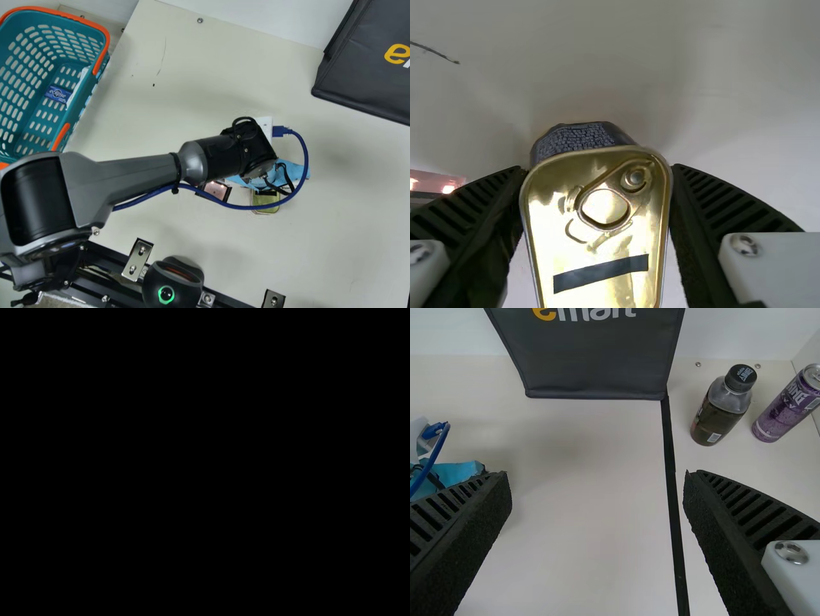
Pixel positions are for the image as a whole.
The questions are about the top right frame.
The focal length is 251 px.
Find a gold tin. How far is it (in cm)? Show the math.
Position in the image: (602, 246)
Edge pixels: (524, 226), (666, 226)
Size in pixels = 666 - 524 = 142 px
True size ≈ 5.5 cm
Depth = focal length × true size / size in pixels = 251 × 5.5 / 142 = 9.7 cm
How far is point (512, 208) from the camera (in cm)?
9.7
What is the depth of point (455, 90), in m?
0.105
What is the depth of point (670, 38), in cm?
11.6
